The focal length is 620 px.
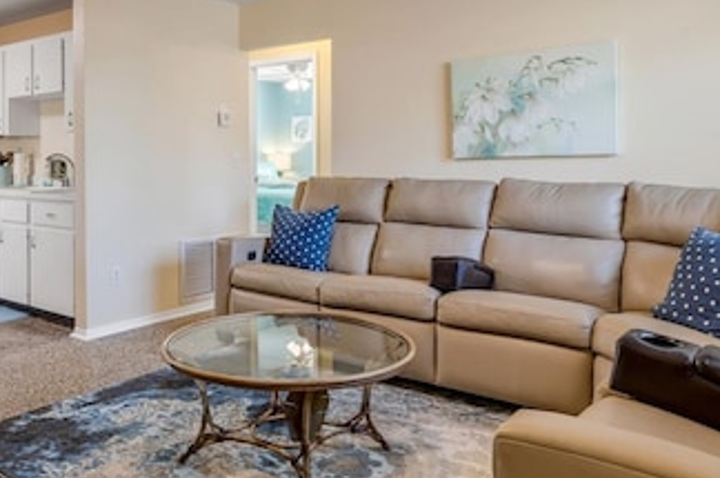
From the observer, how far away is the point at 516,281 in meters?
3.55

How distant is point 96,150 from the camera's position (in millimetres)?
3930

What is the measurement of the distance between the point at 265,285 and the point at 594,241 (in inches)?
71.1

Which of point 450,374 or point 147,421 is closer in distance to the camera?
point 147,421

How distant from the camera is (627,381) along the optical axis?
7.00 feet

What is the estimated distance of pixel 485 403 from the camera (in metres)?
3.30

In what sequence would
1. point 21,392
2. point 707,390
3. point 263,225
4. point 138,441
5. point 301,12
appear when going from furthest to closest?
1. point 263,225
2. point 301,12
3. point 21,392
4. point 138,441
5. point 707,390

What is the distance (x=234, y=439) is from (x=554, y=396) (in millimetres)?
1476

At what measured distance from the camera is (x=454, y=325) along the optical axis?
3273mm

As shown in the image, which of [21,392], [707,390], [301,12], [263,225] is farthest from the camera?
[263,225]

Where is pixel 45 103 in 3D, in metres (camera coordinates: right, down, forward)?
(-2.89, -1.23, 5.19)

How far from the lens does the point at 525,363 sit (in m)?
3.10

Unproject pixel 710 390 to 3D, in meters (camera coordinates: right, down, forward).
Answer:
(0.92, 0.39, 1.91)

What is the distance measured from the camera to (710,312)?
269 centimetres

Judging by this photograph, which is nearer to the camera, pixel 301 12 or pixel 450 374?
pixel 450 374

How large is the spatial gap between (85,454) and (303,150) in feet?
15.6

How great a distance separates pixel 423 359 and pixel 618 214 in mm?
1254

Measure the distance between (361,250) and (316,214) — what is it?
0.36 m

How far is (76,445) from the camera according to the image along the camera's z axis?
8.25ft

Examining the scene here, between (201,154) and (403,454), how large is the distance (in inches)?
118

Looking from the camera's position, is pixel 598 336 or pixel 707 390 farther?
pixel 598 336

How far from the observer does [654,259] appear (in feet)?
10.7

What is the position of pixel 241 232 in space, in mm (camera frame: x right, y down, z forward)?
(-1051, -69, 5285)
